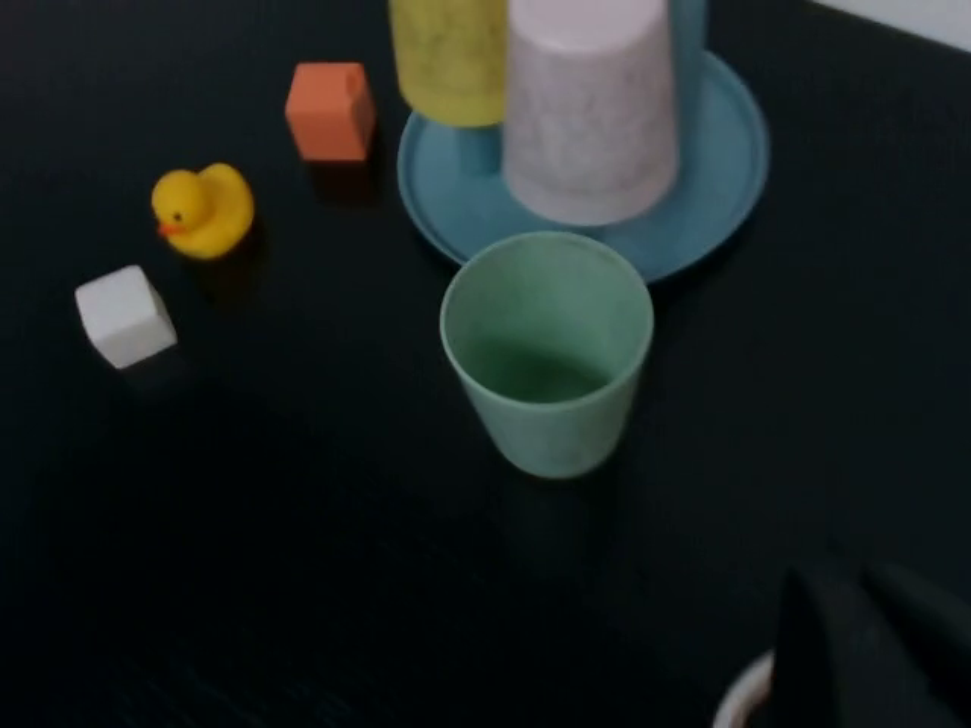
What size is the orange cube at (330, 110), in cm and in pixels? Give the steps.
True size ≈ 5.1 cm
Endpoints: (330, 64), (330, 161)
Size in pixels = 161 - 64 = 97 px
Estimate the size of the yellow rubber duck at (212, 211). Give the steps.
True size ≈ 5.0 cm
Endpoints: (157, 220), (253, 205)
Size in pixels = √((253 - 157)² + (220 - 205)²) = 97 px
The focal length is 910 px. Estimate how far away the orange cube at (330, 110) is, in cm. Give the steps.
Depth = focal length × true size / size in pixels = 910 × 5.1 / 97 = 47.8 cm
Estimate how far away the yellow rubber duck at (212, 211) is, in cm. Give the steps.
Depth = focal length × true size / size in pixels = 910 × 5.0 / 97 = 46.9 cm
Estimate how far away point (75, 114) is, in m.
0.554
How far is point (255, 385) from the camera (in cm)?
43.9
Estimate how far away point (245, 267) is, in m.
0.479
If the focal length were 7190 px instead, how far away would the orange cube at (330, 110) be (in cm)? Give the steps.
Depth = focal length × true size / size in pixels = 7190 × 5.1 / 97 = 378.0 cm
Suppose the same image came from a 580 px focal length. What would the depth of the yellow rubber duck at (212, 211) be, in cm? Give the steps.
Depth = focal length × true size / size in pixels = 580 × 5.0 / 97 = 29.9 cm
